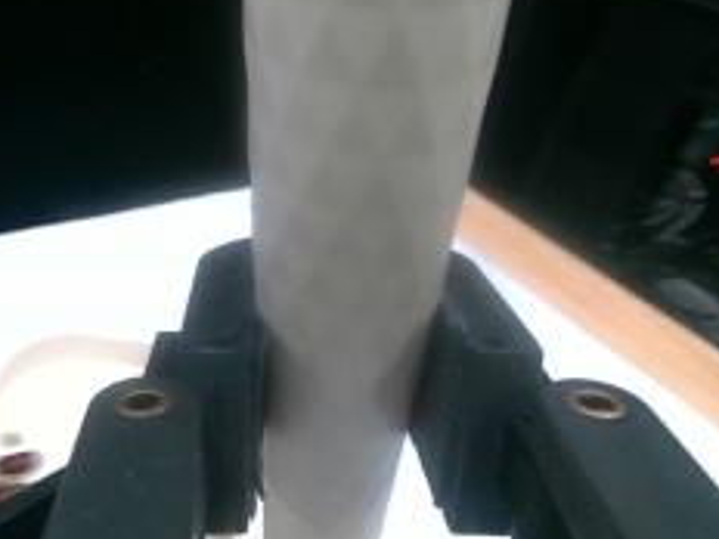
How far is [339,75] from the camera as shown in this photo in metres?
0.063

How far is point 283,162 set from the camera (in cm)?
7.0

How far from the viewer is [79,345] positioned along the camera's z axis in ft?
0.889

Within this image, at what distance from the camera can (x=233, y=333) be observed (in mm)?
78

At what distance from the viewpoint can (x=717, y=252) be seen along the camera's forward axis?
1838 millimetres

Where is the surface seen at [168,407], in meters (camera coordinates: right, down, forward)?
(-0.020, 0.015, 0.069)

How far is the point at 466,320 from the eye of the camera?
0.084 metres

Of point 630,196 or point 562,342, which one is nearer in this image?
point 562,342

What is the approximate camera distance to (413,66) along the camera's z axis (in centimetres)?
6.3

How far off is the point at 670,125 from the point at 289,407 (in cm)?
169.4

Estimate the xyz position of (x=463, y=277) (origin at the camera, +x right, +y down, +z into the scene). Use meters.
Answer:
(0.014, 0.001, 0.096)

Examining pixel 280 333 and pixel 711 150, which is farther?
pixel 711 150

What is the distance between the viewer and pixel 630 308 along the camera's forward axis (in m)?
0.455

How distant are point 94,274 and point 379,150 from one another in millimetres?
300

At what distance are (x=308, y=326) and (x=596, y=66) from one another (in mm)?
1264

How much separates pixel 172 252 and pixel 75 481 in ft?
1.035

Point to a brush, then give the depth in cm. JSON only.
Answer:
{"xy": [364, 218], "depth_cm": 7.1}

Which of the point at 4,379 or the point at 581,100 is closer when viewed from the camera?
the point at 4,379
